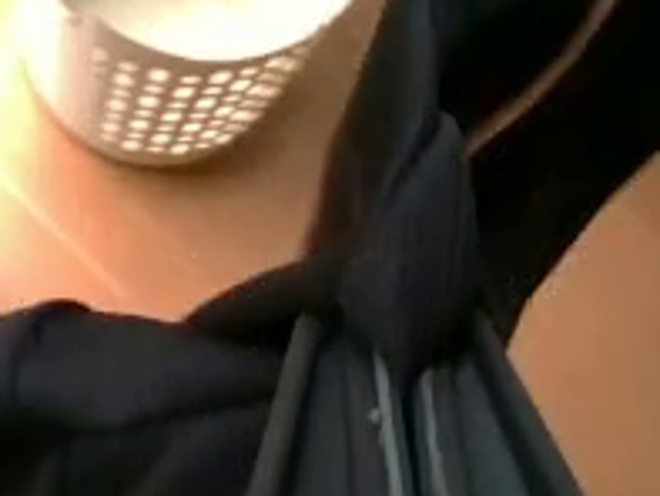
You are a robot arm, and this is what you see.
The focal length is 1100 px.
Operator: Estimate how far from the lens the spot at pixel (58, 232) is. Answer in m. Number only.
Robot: 1.35
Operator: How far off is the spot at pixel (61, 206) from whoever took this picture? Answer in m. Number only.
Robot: 1.36
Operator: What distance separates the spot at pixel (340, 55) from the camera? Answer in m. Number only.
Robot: 1.59
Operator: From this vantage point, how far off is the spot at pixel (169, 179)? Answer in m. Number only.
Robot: 1.43
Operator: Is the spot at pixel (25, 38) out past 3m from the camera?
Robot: no
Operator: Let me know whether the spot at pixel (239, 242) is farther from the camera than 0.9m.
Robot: yes
